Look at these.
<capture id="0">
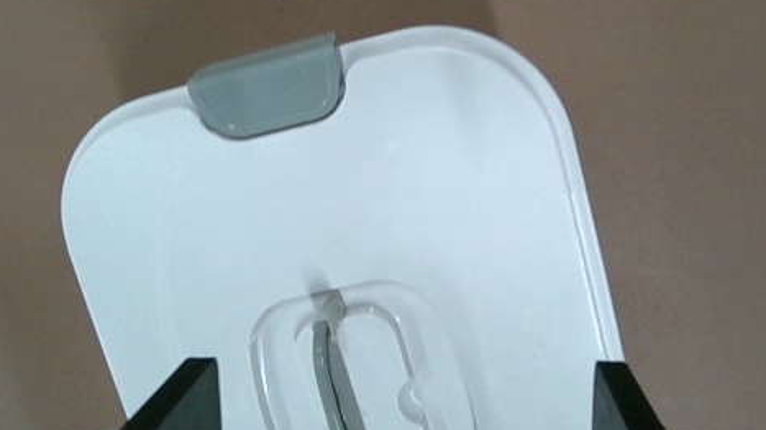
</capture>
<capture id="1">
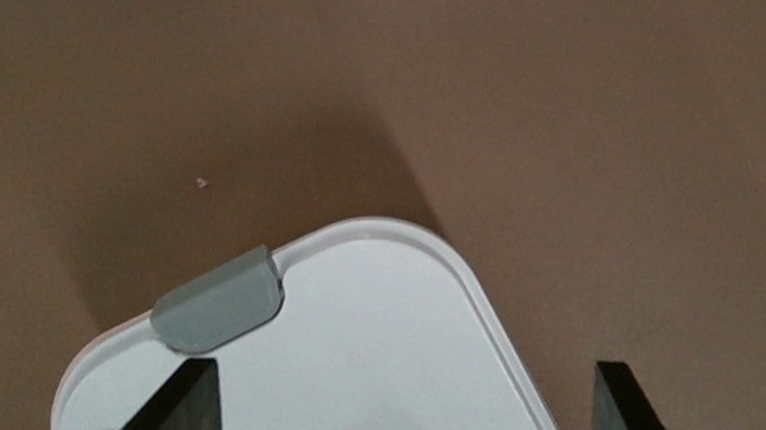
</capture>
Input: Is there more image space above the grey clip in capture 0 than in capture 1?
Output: no
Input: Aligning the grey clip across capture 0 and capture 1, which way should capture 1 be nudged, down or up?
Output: up
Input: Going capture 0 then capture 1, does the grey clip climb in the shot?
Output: no
